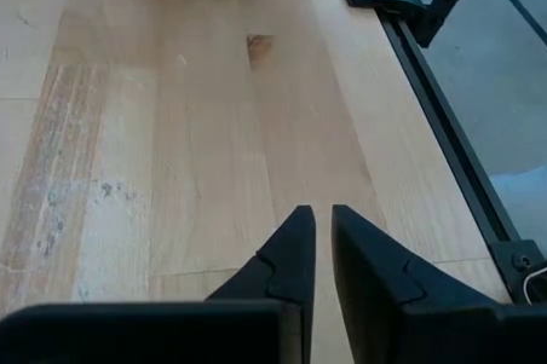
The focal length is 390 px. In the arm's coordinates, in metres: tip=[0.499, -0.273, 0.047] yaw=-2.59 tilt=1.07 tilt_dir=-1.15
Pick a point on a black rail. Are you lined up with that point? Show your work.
Black rail: pixel (439, 110)
Going straight down, the gripper lands at: (283, 279)
Error right in the image ≈ 0.088 m
Error up in the image ≈ 0.102 m
Image right, in the arm's axes = (cos(yaw), sin(yaw)) = (cos(-2.59), sin(-2.59)) = (-0.852, -0.524)
Image up, in the arm's axes = (-sin(yaw), cos(yaw)) = (0.524, -0.852)
Move = error right × image right + error up × image up = 0.088 × (-0.852, -0.524) + 0.102 × (0.524, -0.852) = (-0.022, -0.133) m
New position = tip + move = (0.499, -0.273) + (-0.022, -0.133) = (0.477, -0.406) m
Distance to move = √((-0.022)² + (-0.133)²) = 0.135 m
Lined up (within 0.02 m)? 0.135 ≥ 0.02, so no
